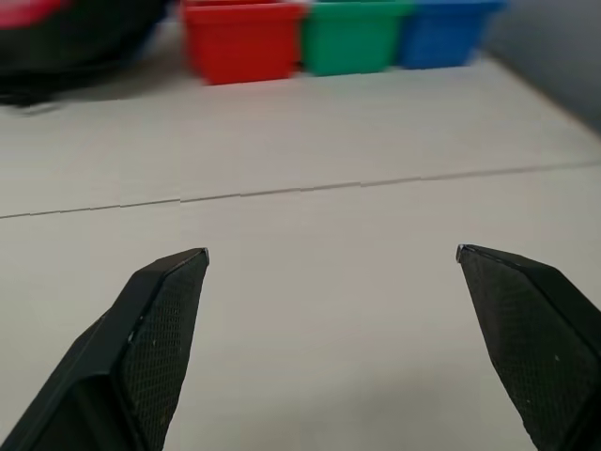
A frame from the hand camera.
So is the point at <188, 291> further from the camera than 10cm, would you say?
no
